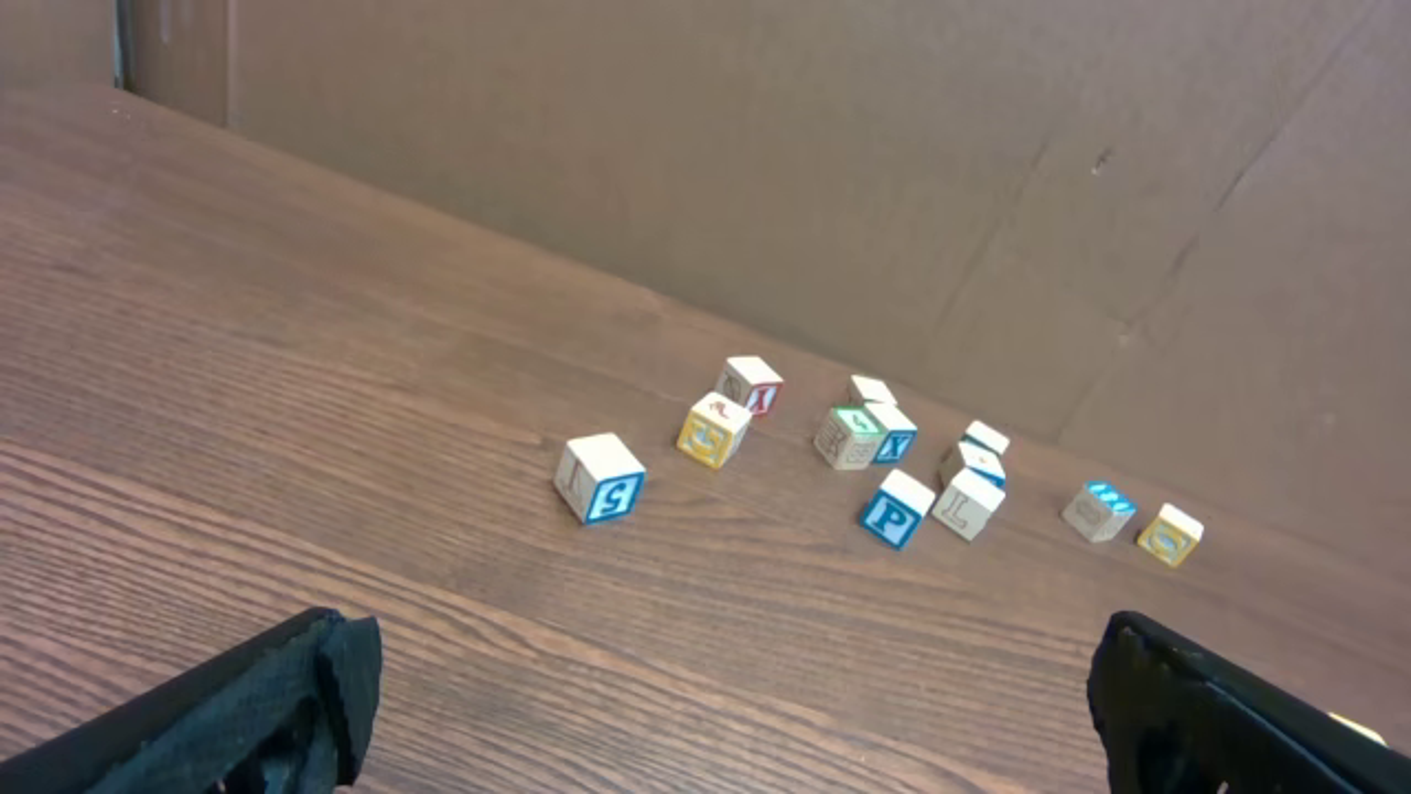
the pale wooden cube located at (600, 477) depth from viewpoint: 34.1 cm.
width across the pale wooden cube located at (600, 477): 4.0 cm.
